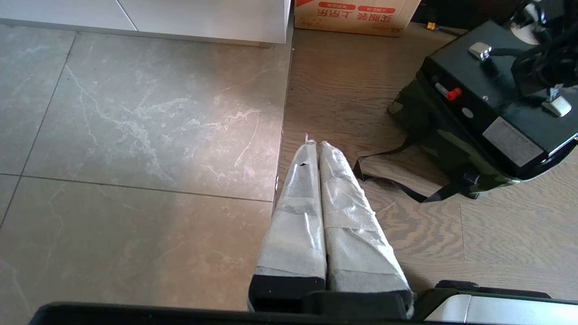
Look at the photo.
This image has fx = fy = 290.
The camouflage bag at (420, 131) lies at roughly 61 centimeters from the camera.
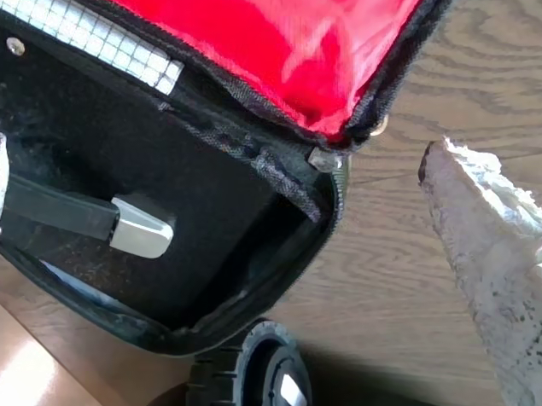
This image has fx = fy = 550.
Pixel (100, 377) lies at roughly 74 centimeters from the camera.
